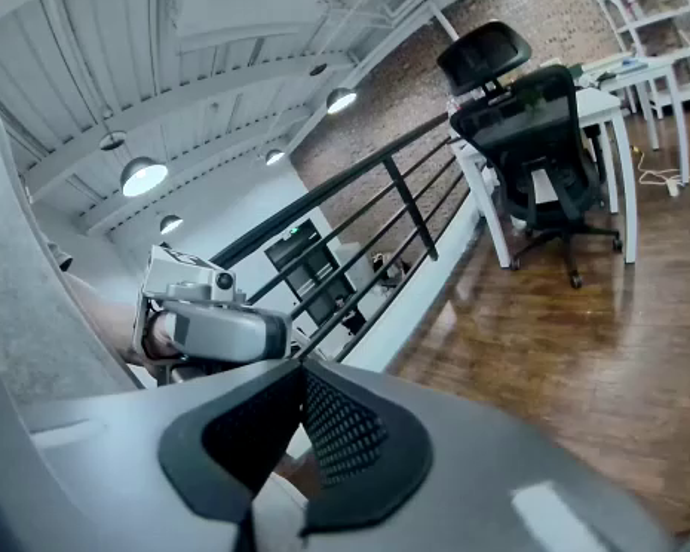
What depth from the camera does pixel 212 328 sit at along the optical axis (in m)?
0.115

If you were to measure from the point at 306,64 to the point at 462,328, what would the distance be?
395.7 centimetres

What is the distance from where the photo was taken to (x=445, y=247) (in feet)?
5.347

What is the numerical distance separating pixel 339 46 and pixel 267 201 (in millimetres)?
4331

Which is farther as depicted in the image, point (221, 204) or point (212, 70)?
point (221, 204)

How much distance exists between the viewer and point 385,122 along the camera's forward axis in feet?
12.719

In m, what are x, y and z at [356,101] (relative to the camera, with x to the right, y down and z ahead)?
(0.371, -3.557, 3.871)

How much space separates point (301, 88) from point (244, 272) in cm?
501.4

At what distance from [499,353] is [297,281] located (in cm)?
663.5

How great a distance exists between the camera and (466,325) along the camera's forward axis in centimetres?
113.5

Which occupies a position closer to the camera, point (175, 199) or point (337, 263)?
point (175, 199)

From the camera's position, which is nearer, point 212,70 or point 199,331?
point 199,331

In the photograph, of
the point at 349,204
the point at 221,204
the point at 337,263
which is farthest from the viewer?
the point at 337,263

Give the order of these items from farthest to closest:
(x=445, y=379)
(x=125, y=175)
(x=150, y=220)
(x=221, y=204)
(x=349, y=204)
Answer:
(x=349, y=204)
(x=221, y=204)
(x=150, y=220)
(x=125, y=175)
(x=445, y=379)

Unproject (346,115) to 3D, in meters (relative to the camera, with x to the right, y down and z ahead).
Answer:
(0.145, -3.503, 4.225)

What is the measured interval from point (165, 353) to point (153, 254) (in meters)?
0.096

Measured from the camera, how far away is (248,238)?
860mm

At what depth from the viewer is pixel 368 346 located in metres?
1.246

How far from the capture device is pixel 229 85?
1955 mm

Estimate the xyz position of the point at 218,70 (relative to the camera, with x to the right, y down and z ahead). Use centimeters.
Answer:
(-144.4, -251.0, 178.8)

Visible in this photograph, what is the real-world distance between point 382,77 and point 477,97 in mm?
2941

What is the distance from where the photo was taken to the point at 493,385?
2.646 feet

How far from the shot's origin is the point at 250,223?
5.730 metres
